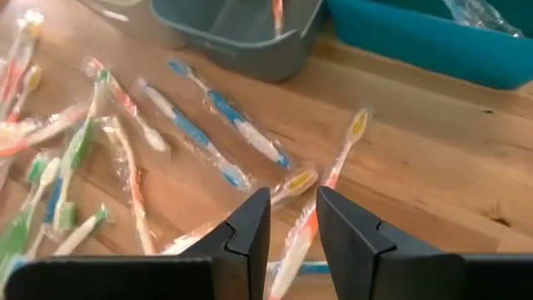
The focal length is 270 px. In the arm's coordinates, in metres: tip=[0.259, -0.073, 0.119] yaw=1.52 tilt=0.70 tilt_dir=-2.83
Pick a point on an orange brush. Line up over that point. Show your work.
Orange brush: pixel (303, 236)
Where the gripper would land: (328, 213)
Gap right in the image: about -0.020 m
Gap up in the image: about -0.018 m
Image right, in the arm's axes = (cos(yaw), sin(yaw)) = (cos(1.52), sin(1.52)) = (0.051, 0.999)
Image up, in the arm's axes = (-sin(yaw), cos(yaw)) = (-0.999, 0.051)
Move = gap right * image right + gap up * image up = -0.020 * (0.051, 0.999) + (-0.018) * (-0.999, 0.051) = (0.017, -0.021) m
Goal = tip + move = (0.259, -0.073) + (0.017, -0.021) = (0.276, -0.094) m
Length of the move = sqrt(0.017^2 + (-0.021)^2) = 0.027 m
Already lined up (within 0.02 m)? 0.027 >= 0.02, so no
